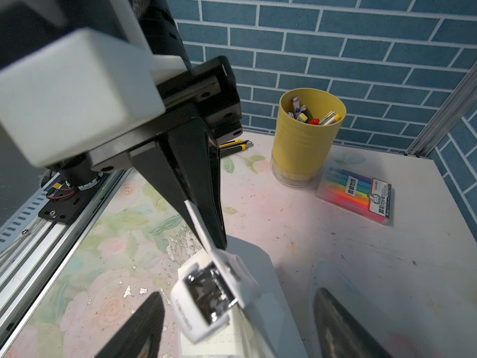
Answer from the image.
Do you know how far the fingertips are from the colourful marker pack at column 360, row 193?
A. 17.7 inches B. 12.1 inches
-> A
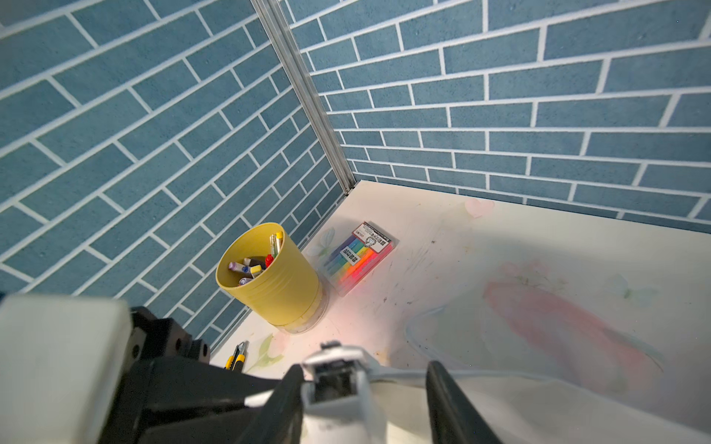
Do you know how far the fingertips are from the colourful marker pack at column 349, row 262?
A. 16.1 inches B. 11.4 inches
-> A
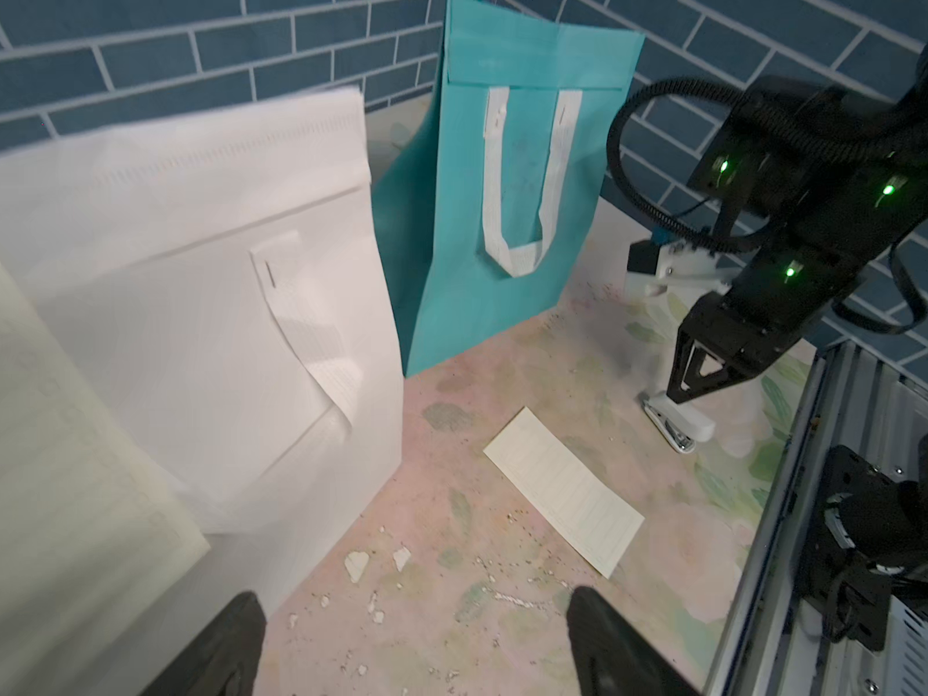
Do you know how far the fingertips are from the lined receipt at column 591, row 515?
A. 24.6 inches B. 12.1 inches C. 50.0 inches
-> B
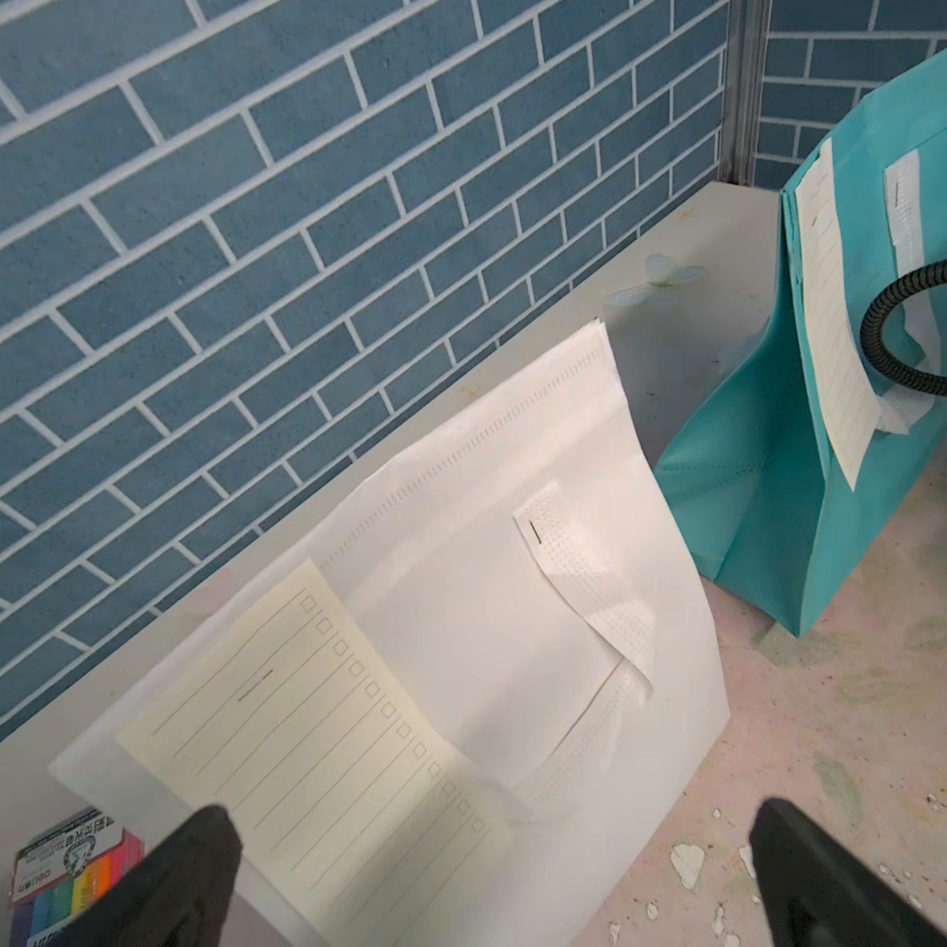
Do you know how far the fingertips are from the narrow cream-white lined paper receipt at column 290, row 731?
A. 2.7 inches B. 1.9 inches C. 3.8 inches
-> C
